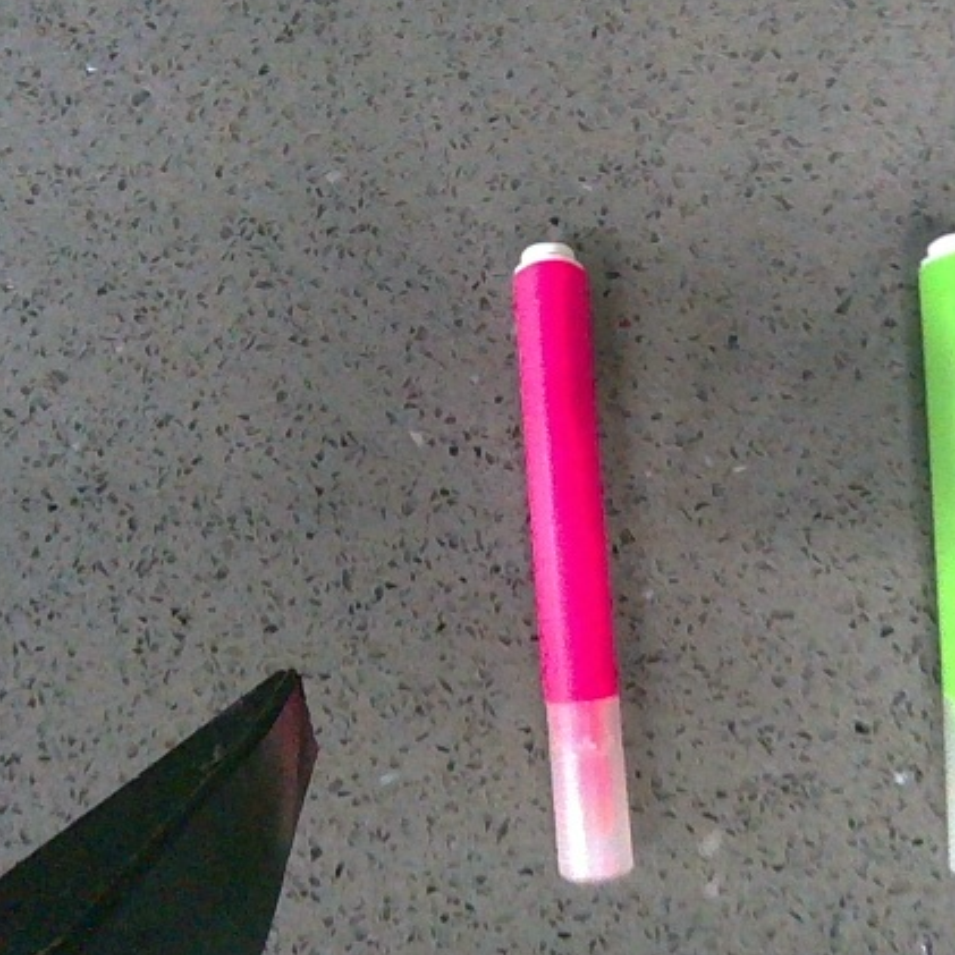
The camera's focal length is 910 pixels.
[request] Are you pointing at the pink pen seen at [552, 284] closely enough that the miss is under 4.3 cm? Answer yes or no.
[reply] yes
